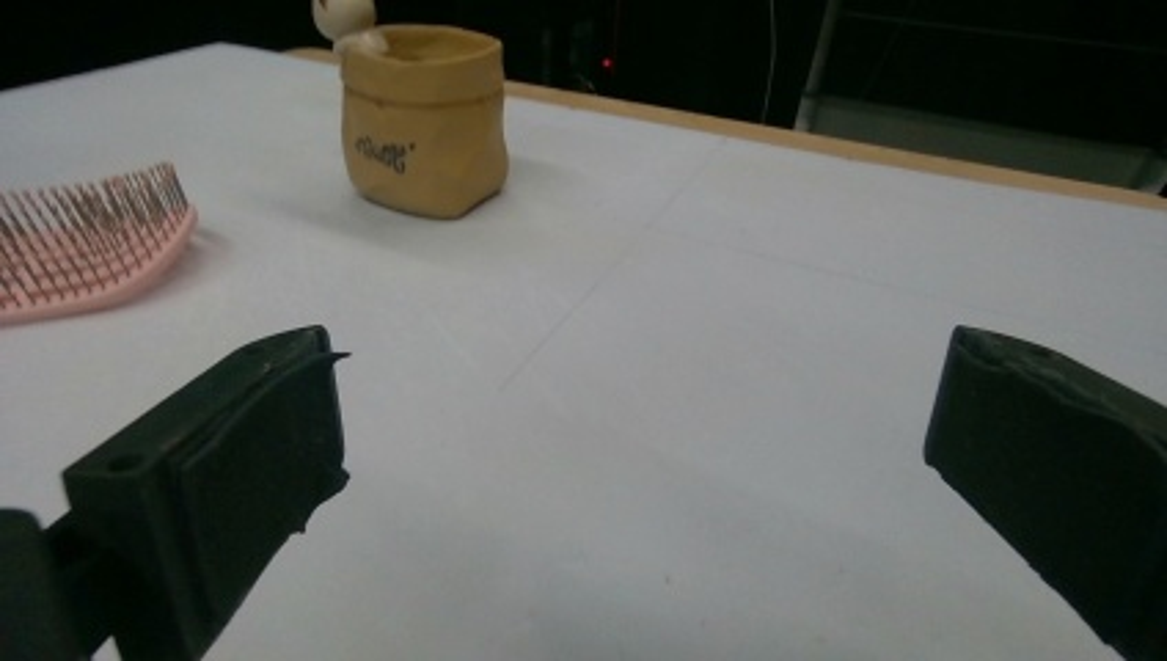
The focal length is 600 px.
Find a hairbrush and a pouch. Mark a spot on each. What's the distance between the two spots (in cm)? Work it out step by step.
Hairbrush: pixel (83, 249), depth ~ 24.5 cm
Pouch: pixel (422, 119), depth ~ 27.4 cm
Offset across the image ~ 14.7 cm
Depth offset = 27.4 - 24.5 = 2.9 cm
Total distance = sqrt(offset across the image**2 + depth offset**2) = sqrt(14.7**2 + 2.9**2) = 15.0 cm
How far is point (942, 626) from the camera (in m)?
0.145
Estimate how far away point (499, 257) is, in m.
0.275
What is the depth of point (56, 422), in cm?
18.8
